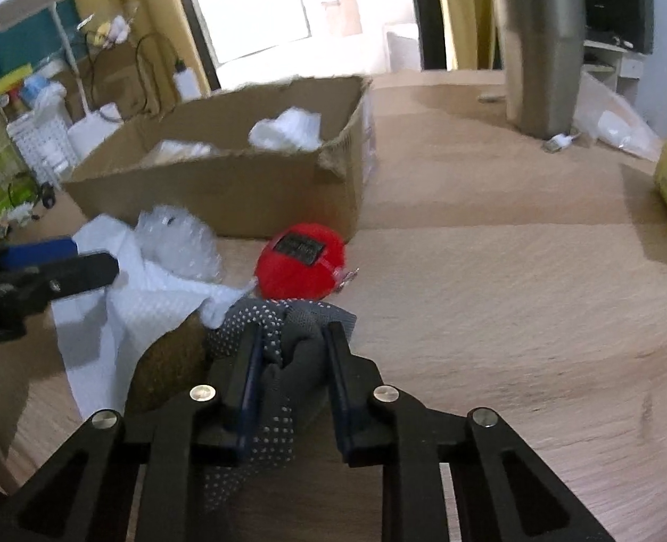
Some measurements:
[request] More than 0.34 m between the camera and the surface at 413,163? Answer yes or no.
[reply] no
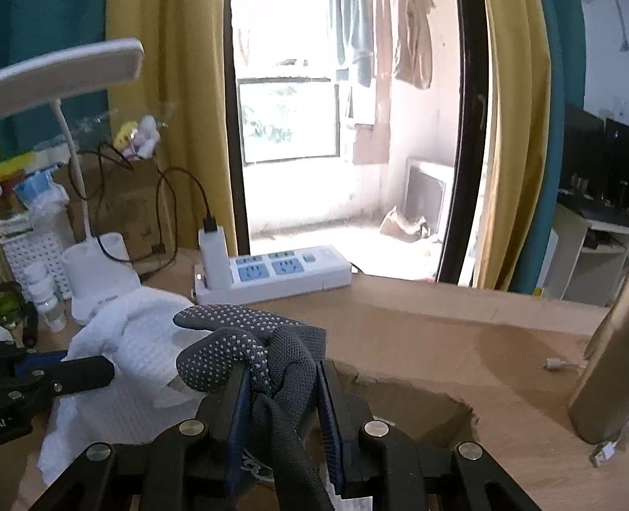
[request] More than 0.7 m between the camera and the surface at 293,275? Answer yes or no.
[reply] no
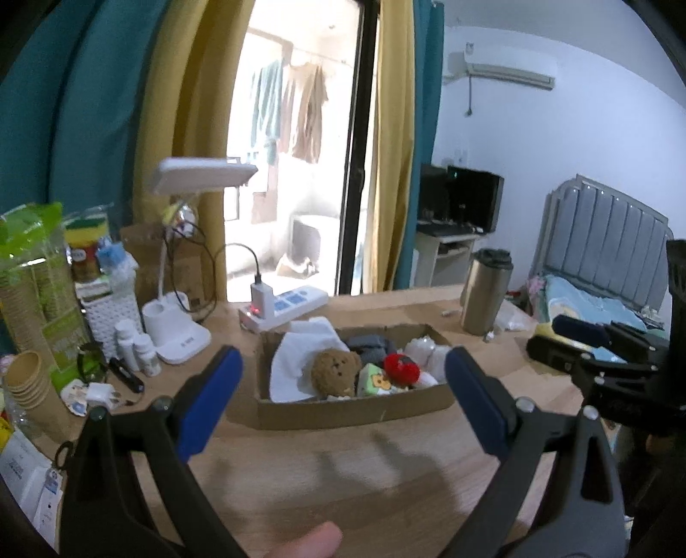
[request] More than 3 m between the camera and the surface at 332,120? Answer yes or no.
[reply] no
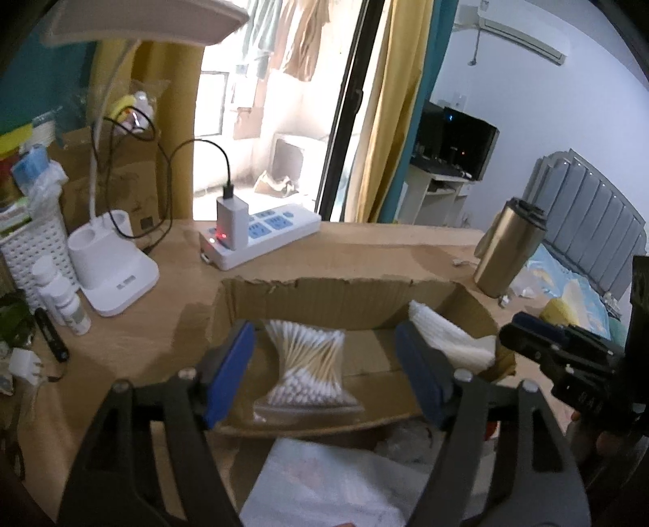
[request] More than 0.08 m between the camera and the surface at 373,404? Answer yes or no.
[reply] yes
